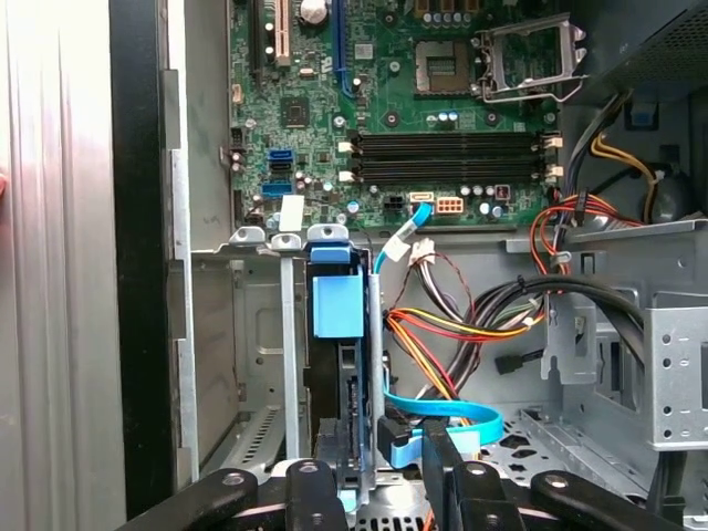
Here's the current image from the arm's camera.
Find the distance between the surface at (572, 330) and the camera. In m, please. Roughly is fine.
roughly 0.29 m
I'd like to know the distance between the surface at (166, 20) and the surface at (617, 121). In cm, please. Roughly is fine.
roughly 32 cm
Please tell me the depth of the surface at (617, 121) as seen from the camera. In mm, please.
roughly 336 mm
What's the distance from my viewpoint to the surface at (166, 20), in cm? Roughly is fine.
roughly 17 cm
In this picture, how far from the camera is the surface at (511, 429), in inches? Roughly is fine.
roughly 13 in
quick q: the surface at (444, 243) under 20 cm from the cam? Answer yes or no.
no
